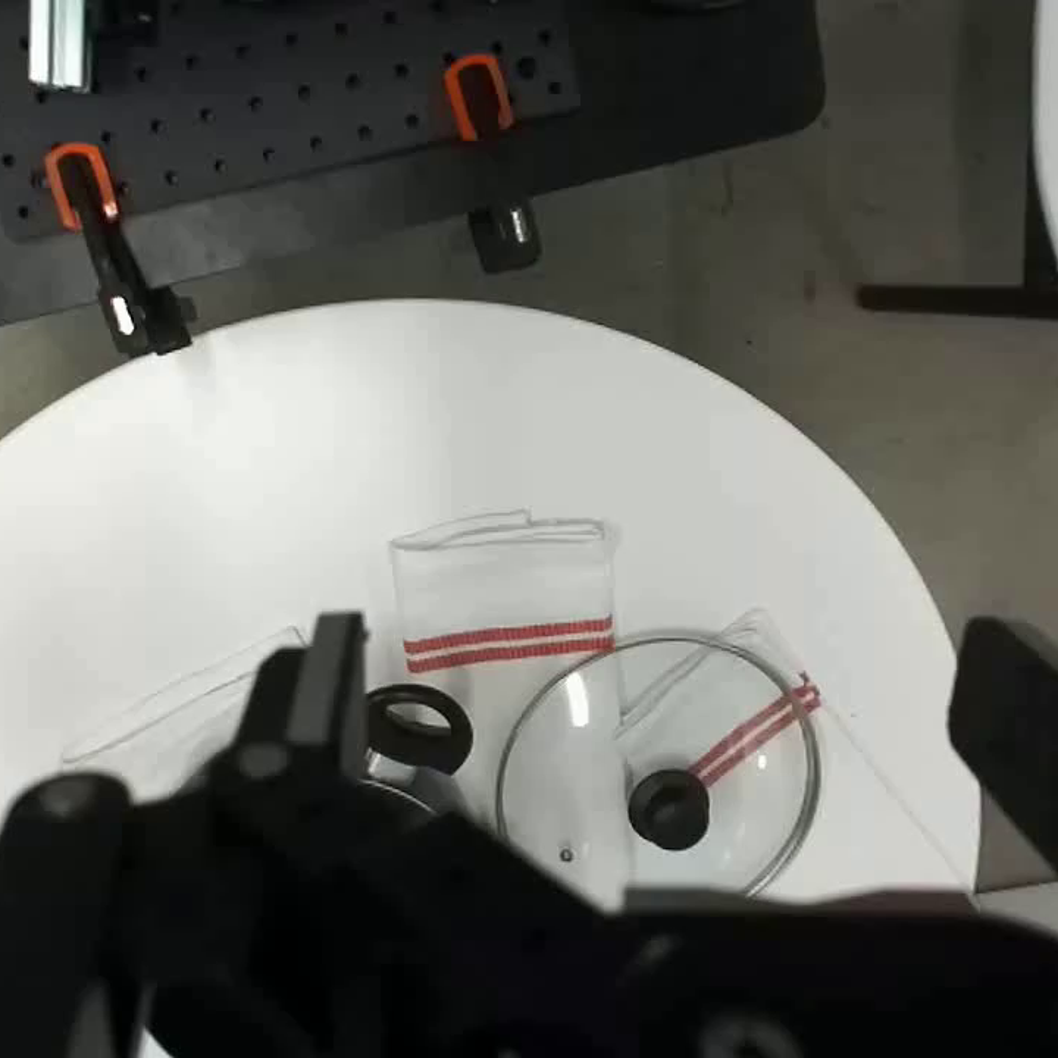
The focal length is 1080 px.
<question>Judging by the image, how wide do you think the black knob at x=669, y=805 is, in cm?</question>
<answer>about 5.9 centimetres</answer>
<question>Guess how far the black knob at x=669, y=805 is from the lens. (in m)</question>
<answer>about 0.780 metres</answer>
